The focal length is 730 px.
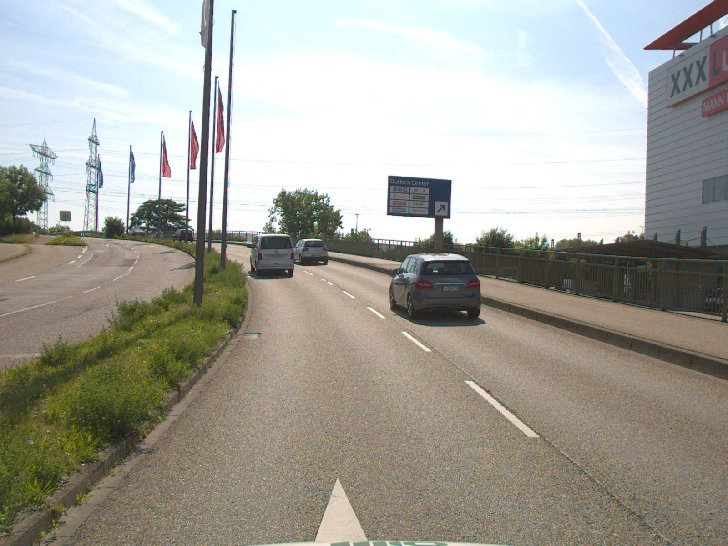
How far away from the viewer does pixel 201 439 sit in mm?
6416

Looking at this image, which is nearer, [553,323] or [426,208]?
[553,323]

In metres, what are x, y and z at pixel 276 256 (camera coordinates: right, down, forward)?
(-4.20, -0.75, 35.03)

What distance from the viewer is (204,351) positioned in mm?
10261

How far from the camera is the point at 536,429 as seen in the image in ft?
22.6

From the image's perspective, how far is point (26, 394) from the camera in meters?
6.56

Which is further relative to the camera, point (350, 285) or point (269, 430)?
point (350, 285)

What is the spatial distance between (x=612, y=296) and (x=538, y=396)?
1284 cm

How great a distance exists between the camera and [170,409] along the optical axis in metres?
7.61

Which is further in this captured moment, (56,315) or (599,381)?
(56,315)

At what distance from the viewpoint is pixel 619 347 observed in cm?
1303

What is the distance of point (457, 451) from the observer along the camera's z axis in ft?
20.3

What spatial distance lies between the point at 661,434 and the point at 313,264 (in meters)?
39.1

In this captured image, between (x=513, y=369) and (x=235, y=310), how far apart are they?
7332 millimetres

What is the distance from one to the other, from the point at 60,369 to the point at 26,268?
105 feet

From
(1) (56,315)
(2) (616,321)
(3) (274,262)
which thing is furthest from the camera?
(3) (274,262)

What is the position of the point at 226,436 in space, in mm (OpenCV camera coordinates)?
(-1213, 1375, 6480)

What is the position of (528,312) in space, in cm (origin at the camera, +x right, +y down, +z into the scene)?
(411, 95, 1852)

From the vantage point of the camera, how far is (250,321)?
57.9 feet

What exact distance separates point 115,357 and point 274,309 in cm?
1156

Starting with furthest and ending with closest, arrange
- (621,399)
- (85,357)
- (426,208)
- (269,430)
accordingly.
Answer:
(426,208)
(85,357)
(621,399)
(269,430)

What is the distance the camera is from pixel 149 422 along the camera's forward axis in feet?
21.3

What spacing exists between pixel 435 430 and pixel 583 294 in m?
17.0
